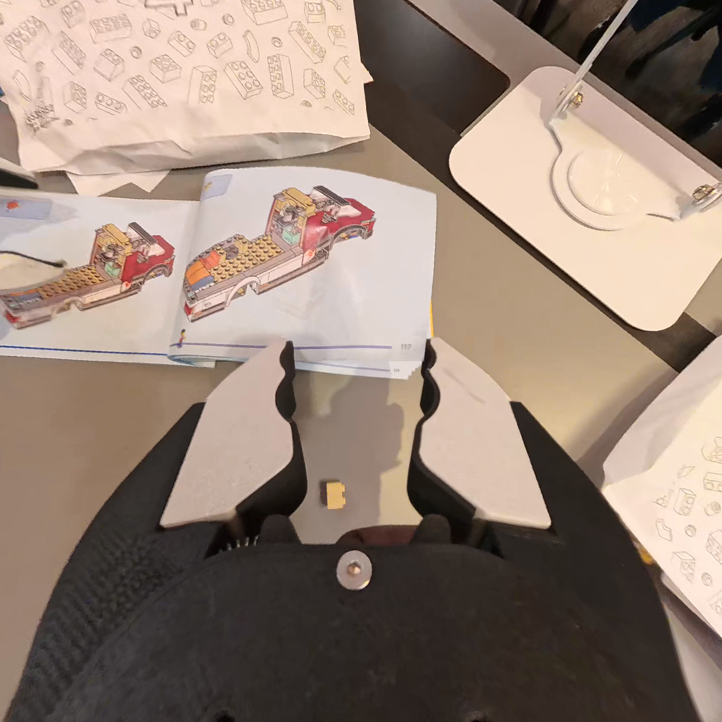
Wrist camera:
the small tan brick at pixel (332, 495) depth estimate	19.9 centimeters
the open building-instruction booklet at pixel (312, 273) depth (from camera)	17.3 centimeters
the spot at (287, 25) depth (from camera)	21.7 centimeters
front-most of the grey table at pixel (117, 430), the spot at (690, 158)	the grey table at pixel (117, 430)
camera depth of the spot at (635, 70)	135.6 centimeters
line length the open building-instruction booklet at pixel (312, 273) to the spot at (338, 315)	3.0 centimeters
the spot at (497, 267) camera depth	24.4 centimeters
